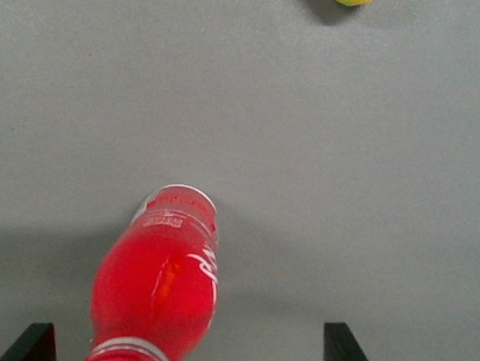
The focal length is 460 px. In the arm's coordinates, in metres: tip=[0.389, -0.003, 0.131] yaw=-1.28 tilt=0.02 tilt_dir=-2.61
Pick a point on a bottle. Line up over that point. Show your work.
Bottle: pixel (149, 329)
Going straight down, the gripper lands at: (184, 332)
Error right in the image ≈ -0.009 m
Error up in the image ≈ 0.012 m
Image right, in the arm's axes = (cos(yaw), sin(yaw)) = (cos(-1.28), sin(-1.28)) = (0.287, -0.958)
Image up, in the arm's axes = (-sin(yaw), cos(yaw)) = (0.958, 0.287)
Move = error right × image right + error up × image up = -0.009 × (0.287, -0.958) + 0.012 × (0.958, 0.287) = (0.009, 0.012) m
New position = tip + move = (0.389, -0.003) + (0.009, 0.012) = (0.398, 0.009) m
Length of the move = √(0.009² + 0.012²) = 0.015 m
Already lined up (within 0.02 m)? 0.015 < 0.02, so yes
